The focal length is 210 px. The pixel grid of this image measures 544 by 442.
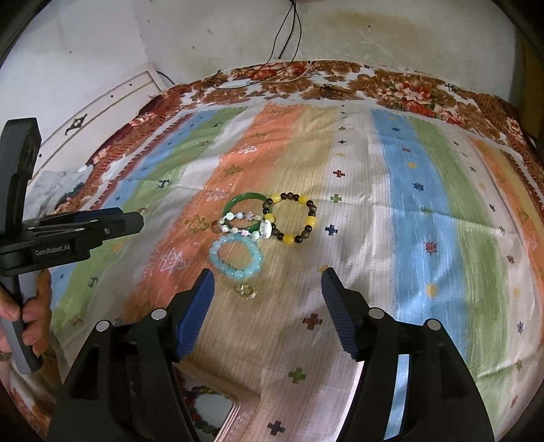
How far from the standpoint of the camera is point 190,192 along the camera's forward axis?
356 mm

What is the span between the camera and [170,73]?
2.991 feet

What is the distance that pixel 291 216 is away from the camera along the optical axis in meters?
0.283

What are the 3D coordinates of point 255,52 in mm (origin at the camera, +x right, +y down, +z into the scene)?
(-77, -819, 755)

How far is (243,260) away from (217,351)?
0.113 meters

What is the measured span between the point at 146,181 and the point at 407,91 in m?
0.889

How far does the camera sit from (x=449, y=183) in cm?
27.5

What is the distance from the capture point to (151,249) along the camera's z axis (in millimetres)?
276

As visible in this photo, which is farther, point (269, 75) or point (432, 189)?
point (269, 75)

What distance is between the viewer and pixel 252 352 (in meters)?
0.176

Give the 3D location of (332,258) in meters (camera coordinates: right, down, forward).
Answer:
(0.071, 0.041, 0.233)

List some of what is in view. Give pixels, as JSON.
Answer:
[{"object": "pale blue bead bracelet", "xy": [253, 264]}, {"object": "small gold ring", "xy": [245, 291]}, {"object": "green bangle", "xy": [250, 197]}, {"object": "yellow-and-dark bead bracelet", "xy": [311, 221]}, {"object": "white charm bracelet", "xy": [238, 226]}]

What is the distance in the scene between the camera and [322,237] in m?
0.252

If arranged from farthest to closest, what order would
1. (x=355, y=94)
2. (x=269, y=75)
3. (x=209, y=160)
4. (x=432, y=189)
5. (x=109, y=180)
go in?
(x=269, y=75), (x=355, y=94), (x=109, y=180), (x=209, y=160), (x=432, y=189)

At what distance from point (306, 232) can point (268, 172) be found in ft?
0.482

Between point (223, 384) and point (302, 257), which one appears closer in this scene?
point (223, 384)

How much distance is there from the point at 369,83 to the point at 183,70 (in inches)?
39.01

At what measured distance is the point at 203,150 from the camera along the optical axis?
17.82 inches
